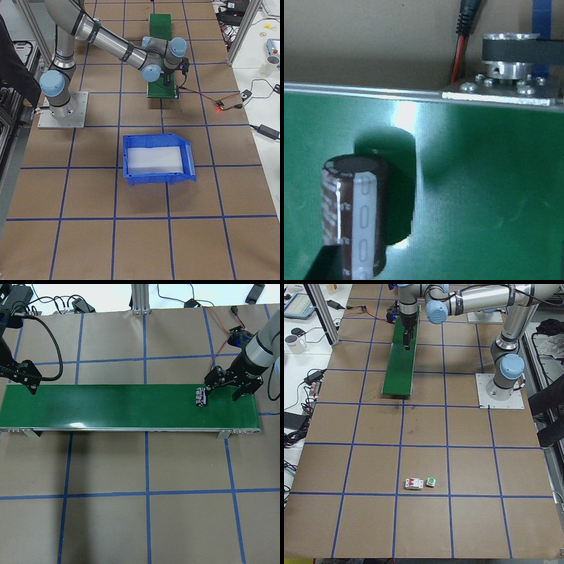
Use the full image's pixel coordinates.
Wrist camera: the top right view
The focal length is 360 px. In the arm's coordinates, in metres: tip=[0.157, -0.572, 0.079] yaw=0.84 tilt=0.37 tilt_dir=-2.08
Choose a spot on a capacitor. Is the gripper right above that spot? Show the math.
Capacitor: at (355, 218)
Where the gripper would land: (456, 237)
Error right in the picture ≈ -0.040 m
Error up in the picture ≈ 0.015 m
Picture right, in the arm's axes = (cos(yaw), sin(yaw)) = (cos(0.84), sin(0.84)) = (0.667, 0.745)
Picture up, in the arm's axes = (-sin(yaw), cos(yaw)) = (-0.745, 0.667)
Move = error right × picture right + error up × picture up = -0.040 × (0.667, 0.745) + 0.015 × (-0.745, 0.667) = (-0.038, -0.020) m
New position = tip + move = (0.157, -0.572) + (-0.038, -0.020) = (0.119, -0.592) m
Length of the move = √((-0.038)² + (-0.020)²) = 0.043 m
Lined up (within 0.02 m)? 0.043 ≥ 0.02, so no
